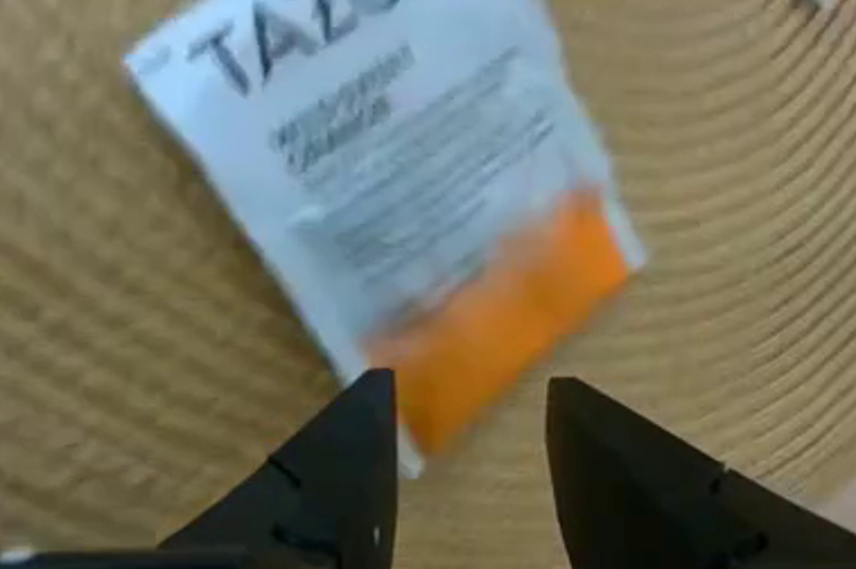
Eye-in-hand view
Q1. Work out how much the end effector should move sideways and vertically to point at the sachet near x=398, y=161.
1. 0.01m left, 0.03m up 2. 0.01m left, 0.03m down
A1. 1

